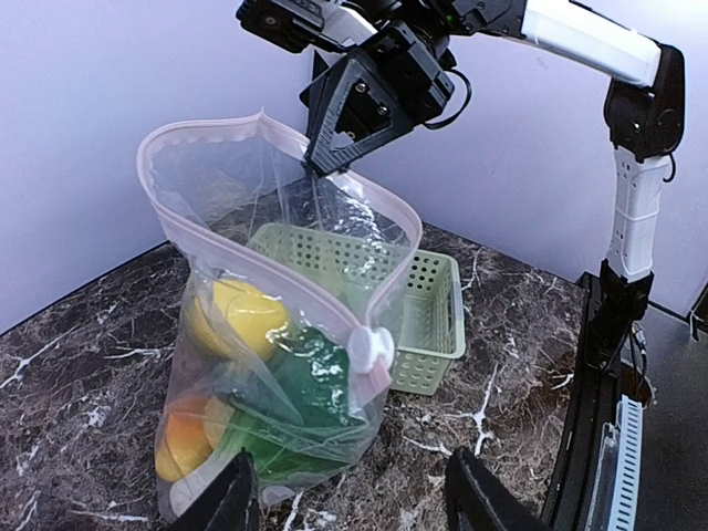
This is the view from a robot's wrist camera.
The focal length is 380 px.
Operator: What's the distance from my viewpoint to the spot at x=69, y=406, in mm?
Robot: approx. 348 mm
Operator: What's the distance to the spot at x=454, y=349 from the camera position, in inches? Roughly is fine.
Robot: approx. 16 in
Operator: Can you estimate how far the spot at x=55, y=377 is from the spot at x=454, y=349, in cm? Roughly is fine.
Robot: approx. 50 cm
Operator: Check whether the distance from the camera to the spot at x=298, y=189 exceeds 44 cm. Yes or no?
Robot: no
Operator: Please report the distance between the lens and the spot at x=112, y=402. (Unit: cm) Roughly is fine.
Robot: approx. 37 cm
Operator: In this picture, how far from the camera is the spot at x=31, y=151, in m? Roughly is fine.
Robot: approx. 0.39 m
